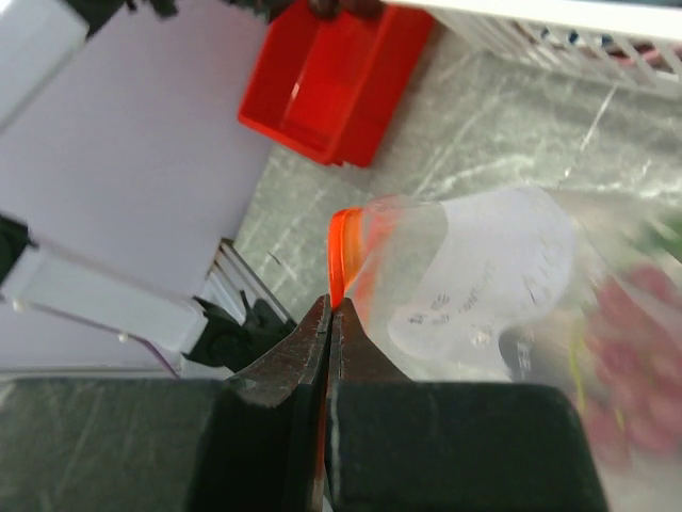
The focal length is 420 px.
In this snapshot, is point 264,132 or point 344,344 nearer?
point 344,344

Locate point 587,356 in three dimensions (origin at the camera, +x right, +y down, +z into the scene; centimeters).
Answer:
(15.8, 6.8, 27.5)

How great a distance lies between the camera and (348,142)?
49.7cm

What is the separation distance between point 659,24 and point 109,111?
26.40 inches

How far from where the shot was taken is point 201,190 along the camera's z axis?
74.9 cm

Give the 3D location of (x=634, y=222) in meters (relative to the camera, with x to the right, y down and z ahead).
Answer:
(0.205, -0.023, 0.297)

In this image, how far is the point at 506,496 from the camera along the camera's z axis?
0.093ft

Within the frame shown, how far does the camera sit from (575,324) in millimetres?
276

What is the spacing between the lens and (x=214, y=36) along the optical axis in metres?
0.656

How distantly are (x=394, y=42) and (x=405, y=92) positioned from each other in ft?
0.222

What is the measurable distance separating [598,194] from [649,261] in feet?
0.243

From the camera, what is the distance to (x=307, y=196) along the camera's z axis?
637 millimetres

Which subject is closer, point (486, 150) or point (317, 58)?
point (486, 150)

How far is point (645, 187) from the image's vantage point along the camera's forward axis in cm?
31.6

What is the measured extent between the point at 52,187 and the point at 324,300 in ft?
2.164

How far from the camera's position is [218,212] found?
0.786m

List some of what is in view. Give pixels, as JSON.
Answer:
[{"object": "bag", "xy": [480, 267]}, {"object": "zipper", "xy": [339, 256]}]

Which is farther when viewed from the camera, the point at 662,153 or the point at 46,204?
the point at 46,204
